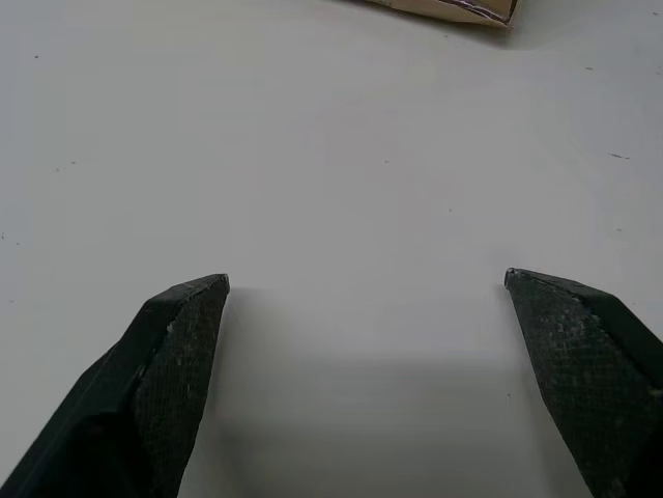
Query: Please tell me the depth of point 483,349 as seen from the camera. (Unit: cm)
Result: Approx. 10.0 centimetres
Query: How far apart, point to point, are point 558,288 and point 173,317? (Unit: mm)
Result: Approx. 73 millimetres
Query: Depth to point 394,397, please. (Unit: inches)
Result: Approx. 3.7 inches
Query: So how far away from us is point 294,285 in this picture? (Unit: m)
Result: Approx. 0.110 metres
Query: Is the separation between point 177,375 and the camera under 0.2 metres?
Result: Yep
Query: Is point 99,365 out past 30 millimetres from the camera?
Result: Yep
